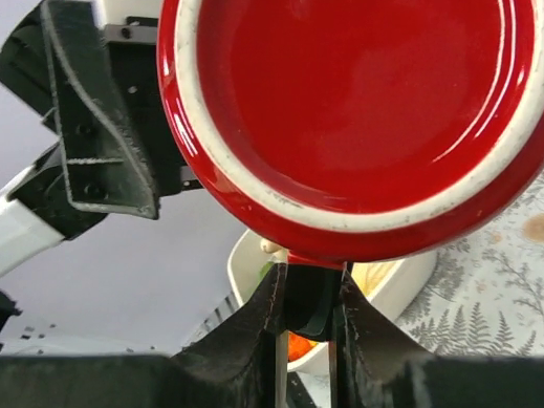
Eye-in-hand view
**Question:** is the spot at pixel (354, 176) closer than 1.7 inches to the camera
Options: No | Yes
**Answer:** No

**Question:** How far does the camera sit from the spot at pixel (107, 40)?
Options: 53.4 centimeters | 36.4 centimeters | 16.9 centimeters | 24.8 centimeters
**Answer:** 24.8 centimeters

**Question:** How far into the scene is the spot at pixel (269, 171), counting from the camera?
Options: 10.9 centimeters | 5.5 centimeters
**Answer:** 10.9 centimeters

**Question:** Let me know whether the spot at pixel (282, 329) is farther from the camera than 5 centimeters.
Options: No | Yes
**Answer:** Yes

